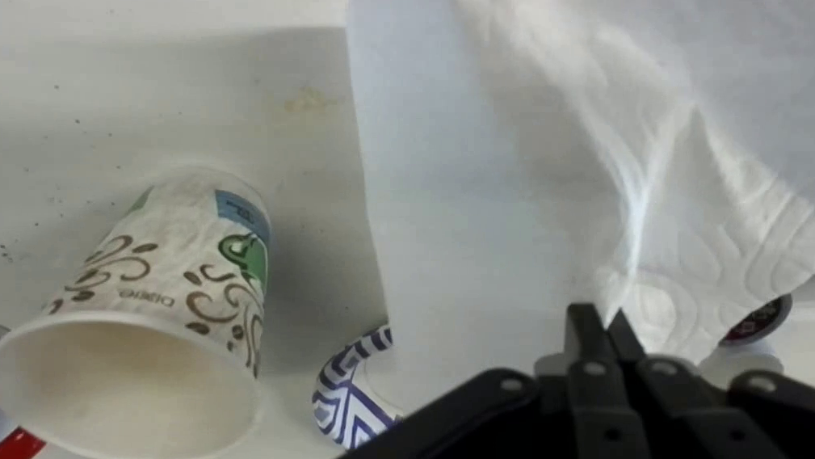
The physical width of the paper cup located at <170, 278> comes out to 3 inches.
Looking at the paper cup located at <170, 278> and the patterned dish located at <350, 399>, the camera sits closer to the paper cup.
